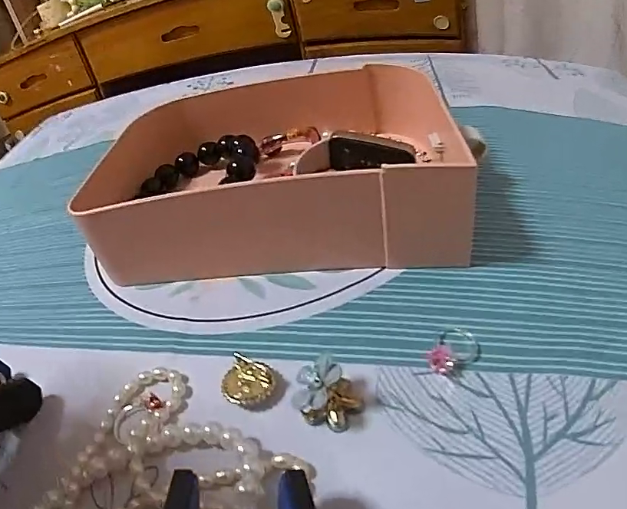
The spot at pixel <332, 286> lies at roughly 7.6 inches from the camera.
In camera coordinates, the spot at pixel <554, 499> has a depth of 4.5 inches.
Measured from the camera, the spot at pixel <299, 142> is 11.6 inches away.
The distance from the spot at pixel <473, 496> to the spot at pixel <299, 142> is 9.1 inches.
